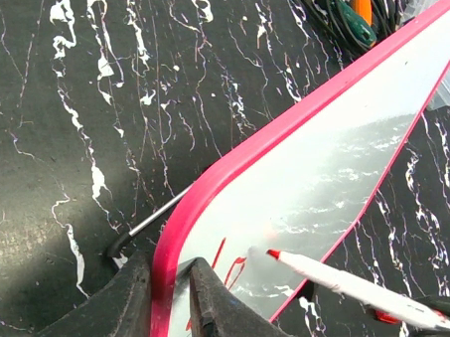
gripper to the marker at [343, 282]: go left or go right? Right.
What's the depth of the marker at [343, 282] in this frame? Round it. 18 cm.
